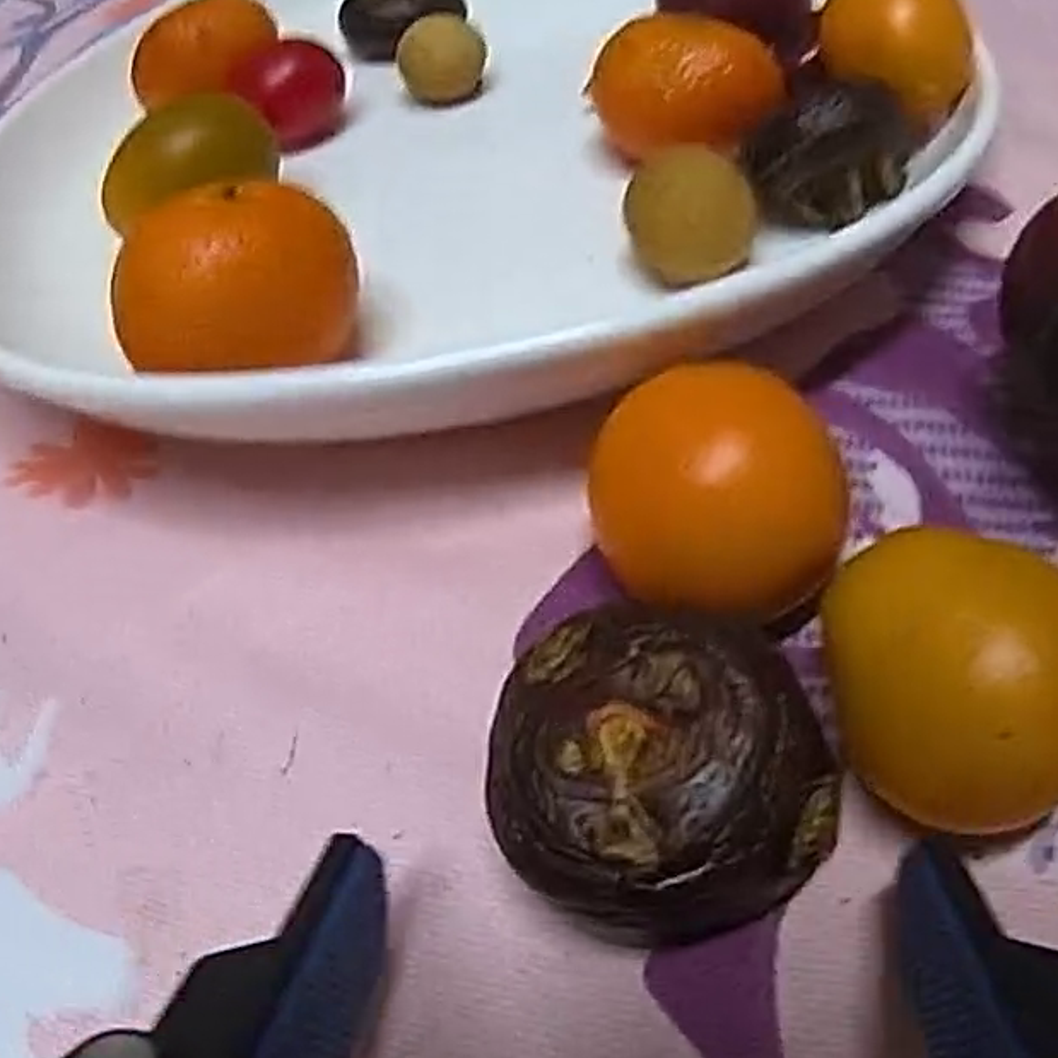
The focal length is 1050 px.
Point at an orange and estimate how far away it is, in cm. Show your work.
Pixel: (713, 479)
Opposite edges: (588, 469), (848, 507)
Span in pixels = √((848 − 588)² + (507 − 469)²) = 263 px
Actual span ≈ 3.6 cm
Distance from the camera = focal length × actual span / span in pixels = 1050 × 3.6 / 263 = 14.4 cm
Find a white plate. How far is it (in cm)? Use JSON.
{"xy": [513, 301], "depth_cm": 20.0}
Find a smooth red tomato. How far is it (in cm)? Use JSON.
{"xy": [294, 77], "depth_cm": 23.6}
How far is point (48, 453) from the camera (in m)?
0.186
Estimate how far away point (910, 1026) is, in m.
0.120
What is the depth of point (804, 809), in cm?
12.2
